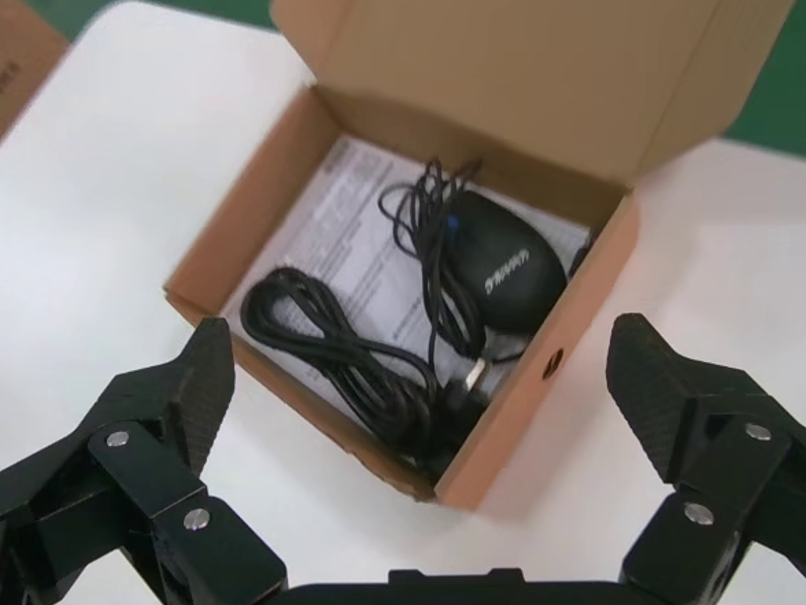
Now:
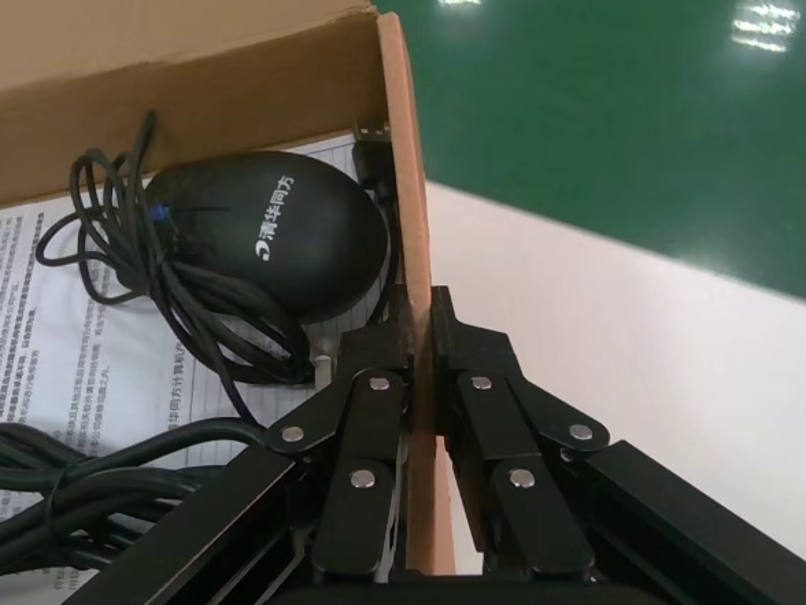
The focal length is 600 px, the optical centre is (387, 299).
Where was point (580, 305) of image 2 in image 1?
out of view
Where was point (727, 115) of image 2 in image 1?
out of view
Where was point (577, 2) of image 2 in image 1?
out of view
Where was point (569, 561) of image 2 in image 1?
on the gripper
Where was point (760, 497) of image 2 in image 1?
out of view
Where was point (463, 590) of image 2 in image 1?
on the gripper
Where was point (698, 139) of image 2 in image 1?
out of view
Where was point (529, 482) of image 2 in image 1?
on the gripper
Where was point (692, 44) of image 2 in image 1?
out of view
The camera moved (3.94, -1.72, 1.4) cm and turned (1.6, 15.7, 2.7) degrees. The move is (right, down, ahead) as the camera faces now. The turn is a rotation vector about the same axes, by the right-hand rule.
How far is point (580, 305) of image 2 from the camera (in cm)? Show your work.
In image 1: out of view, so can't triangulate
Depth ≈ 31.9 cm
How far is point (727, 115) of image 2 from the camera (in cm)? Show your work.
In image 1: out of view, so can't triangulate
Depth ≈ 33.5 cm
